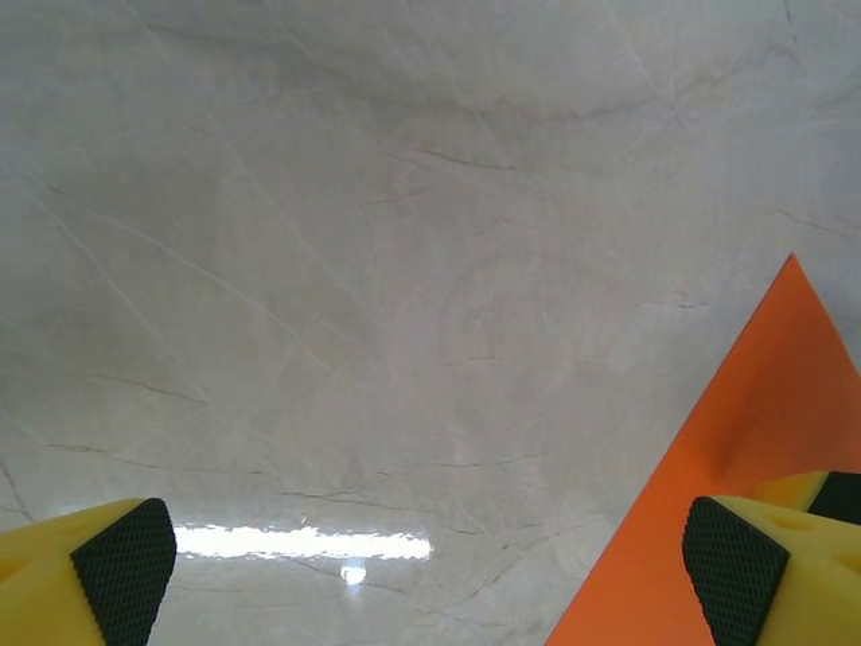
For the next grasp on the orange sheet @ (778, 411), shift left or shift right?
The orange sheet @ (778, 411)? right.

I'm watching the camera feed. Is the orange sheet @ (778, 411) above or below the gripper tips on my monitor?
In the shot, the orange sheet @ (778, 411) is above the gripper tips.

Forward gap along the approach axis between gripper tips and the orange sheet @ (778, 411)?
Around 13.0cm forward.

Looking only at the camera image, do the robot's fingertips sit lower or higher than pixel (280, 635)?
In the camera image, the robot's fingertips appear higher than pixel (280, 635).

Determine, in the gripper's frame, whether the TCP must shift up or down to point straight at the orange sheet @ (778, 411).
It's down.

